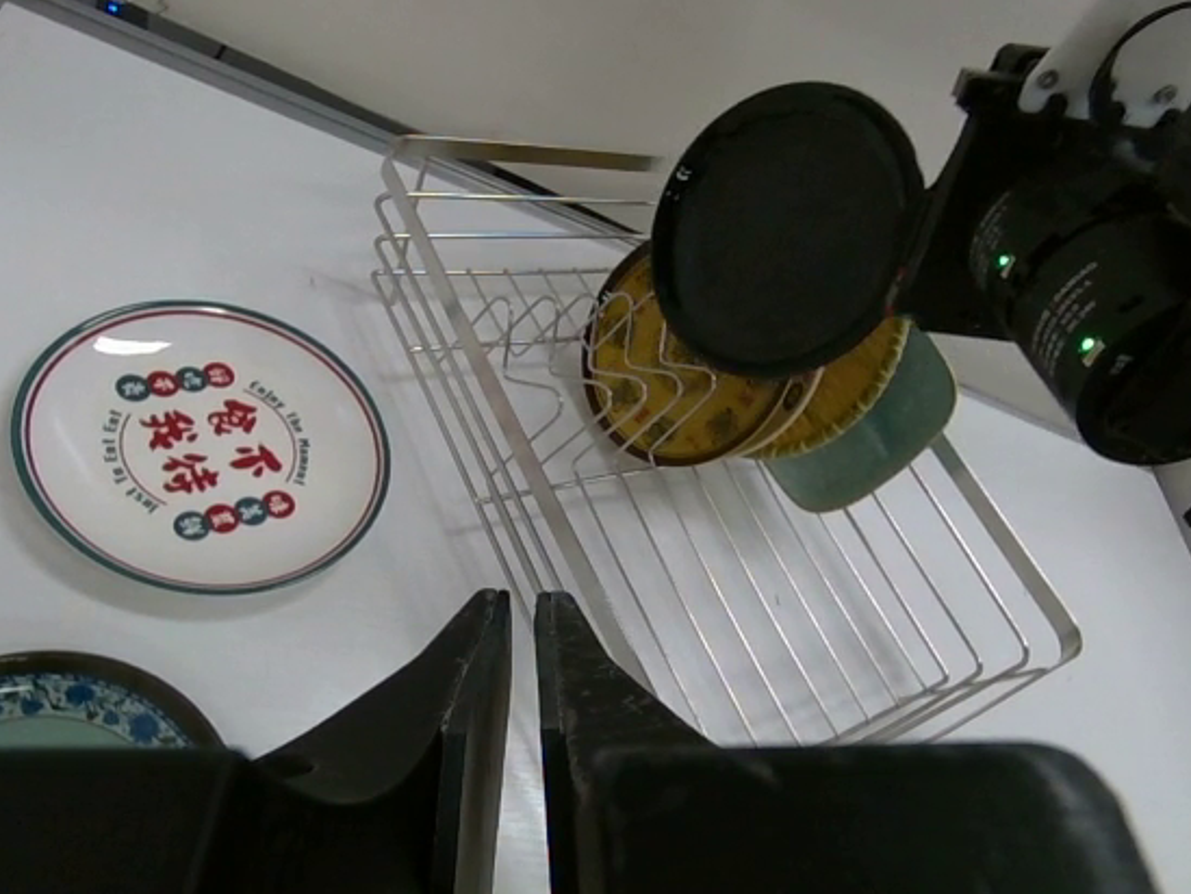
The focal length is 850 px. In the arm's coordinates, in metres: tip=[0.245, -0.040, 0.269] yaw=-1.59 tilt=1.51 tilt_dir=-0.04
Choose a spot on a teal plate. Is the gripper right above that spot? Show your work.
Teal plate: at (22, 697)
Going straight down, the gripper lands at: (281, 891)
Offset right in the picture ≈ -0.114 m
Offset up in the picture ≈ 0.062 m
Picture right, in the arm's axes = (cos(yaw), sin(yaw)) = (cos(-1.59), sin(-1.59)) = (-0.019, -1.000)
Picture up, in the arm's axes = (-sin(yaw), cos(yaw)) = (1.000, -0.019)
Move = offset right · picture right + offset up · picture up = -0.114 · (-0.019, -1.000) + 0.062 · (1.000, -0.019) = (0.064, 0.113) m
Target = tip + move = (0.245, -0.040) + (0.064, 0.113) = (0.309, 0.073) m
Length of the move = √(0.064² + 0.113²) = 0.130 m
Lined up (within 0.02 m)? 0.130 ≥ 0.02, so no
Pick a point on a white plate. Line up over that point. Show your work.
White plate: at (196, 445)
Going straight down, the gripper lands at: (281, 891)
Offset right in the picture ≈ -0.080 m
Offset up in the picture ≈ 0.204 m
Picture right, in the arm's axes = (cos(yaw), sin(yaw)) = (cos(-1.59), sin(-1.59)) = (-0.019, -1.000)
Picture up, in the arm's axes = (-sin(yaw), cos(yaw)) = (1.000, -0.019)
Move = offset right · picture right + offset up · picture up = -0.080 · (-0.019, -1.000) + 0.204 · (1.000, -0.019) = (0.206, 0.076) m
Target = tip + move = (0.245, -0.040) + (0.206, 0.076) = (0.451, 0.036) m
Length of the move = √(0.206² + 0.076²) = 0.220 m
Already lined up (within 0.02 m)? 0.220 ≥ 0.02, so no
